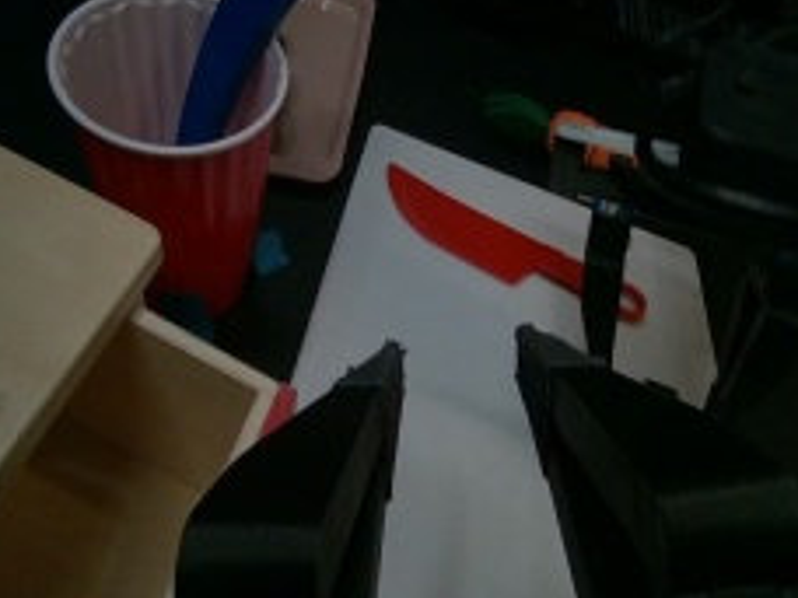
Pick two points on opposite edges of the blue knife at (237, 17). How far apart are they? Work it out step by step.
Real size ~ 3.0 cm
Edge pixels: (218, 6), (272, 38)
Apparent size = sqrt((272 - 218)**2 + (38 - 6)**2) = 63 px
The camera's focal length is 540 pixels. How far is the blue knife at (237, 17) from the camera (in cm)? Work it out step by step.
Depth = focal length * real size / apparent size = 540 * 3.0 / 63 = 25.7 cm
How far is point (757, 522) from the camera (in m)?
0.070
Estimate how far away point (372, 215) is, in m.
0.377
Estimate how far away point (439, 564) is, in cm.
26.8
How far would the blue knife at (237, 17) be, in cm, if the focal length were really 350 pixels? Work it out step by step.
Depth = focal length * real size / apparent size = 350 * 3.0 / 63 = 16.7 cm
